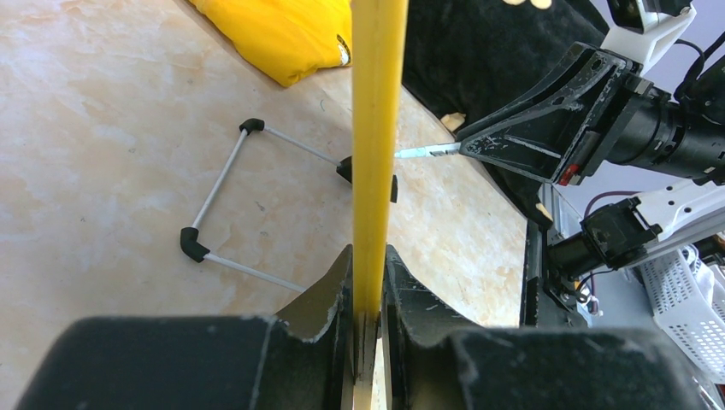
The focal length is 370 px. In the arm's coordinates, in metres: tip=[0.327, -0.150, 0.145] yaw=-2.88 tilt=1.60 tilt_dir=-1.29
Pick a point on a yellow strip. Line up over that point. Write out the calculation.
Yellow strip: pixel (371, 226)
Spot straight below the gripper: (249, 356)
Error right in the image ≈ -0.035 m (measured in the arm's xy plane; from this camera angle, the point appears right of the landing spot)
Error up in the image ≈ -0.039 m (measured in the arm's xy plane; from this camera angle, the point appears above the landing spot)
Image right, in the arm's axes = (cos(yaw), sin(yaw)) = (cos(-2.88), sin(-2.88)) = (-0.966, -0.259)
Image up, in the arm's axes = (-sin(yaw), cos(yaw)) = (0.259, -0.966)
Move = error right × image right + error up × image up = -0.035 × (-0.966, -0.259) + (-0.039) × (0.259, -0.966) = (0.024, 0.047) m
Target = tip + move = (0.327, -0.150) + (0.024, 0.047) = (0.351, -0.103) m
Distance to move = √(0.024² + 0.047²) = 0.053 m
Already lined up (within 0.02 m)? 0.053 ≥ 0.02, so no
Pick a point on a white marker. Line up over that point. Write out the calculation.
White marker: pixel (439, 149)
Spot straight below the gripper: (249, 356)
Error right in the image ≈ 0.088 m
Error up in the image ≈ 0.154 m
Image right, in the arm's axes = (cos(yaw), sin(yaw)) = (cos(-2.88), sin(-2.88)) = (-0.966, -0.259)
Image up, in the arm's axes = (-sin(yaw), cos(yaw)) = (0.259, -0.966)
Move = error right × image right + error up × image up = 0.088 × (-0.966, -0.259) + 0.154 × (0.259, -0.966) = (-0.045, -0.172) m
Target = tip + move = (0.327, -0.150) + (-0.045, -0.172) = (0.282, -0.322) m
Distance to move = √((-0.045)² + (-0.172)²) = 0.178 m
Already lined up (within 0.02 m)? 0.178 ≥ 0.02, so no
